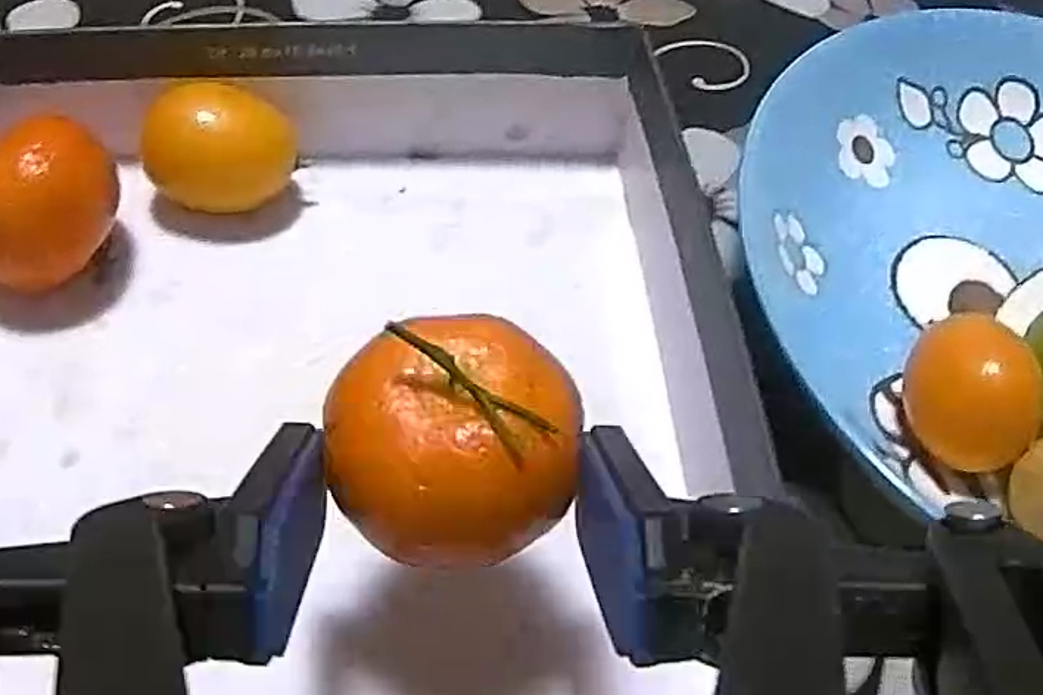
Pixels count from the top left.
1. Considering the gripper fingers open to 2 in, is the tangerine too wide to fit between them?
No
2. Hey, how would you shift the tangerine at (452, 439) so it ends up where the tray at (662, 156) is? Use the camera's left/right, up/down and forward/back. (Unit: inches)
1.9 in to the right, 1.6 in up and 4.3 in forward
